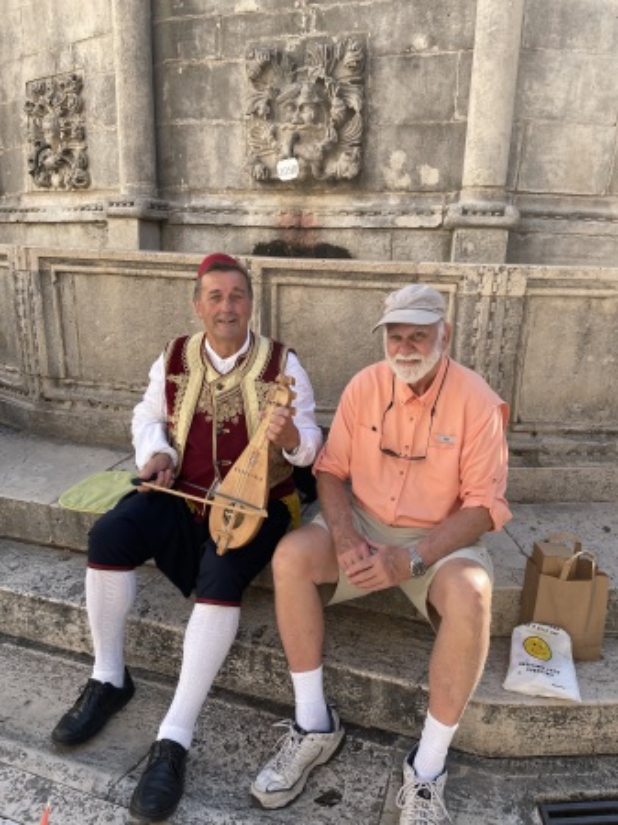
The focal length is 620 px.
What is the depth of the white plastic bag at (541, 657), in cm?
233.0
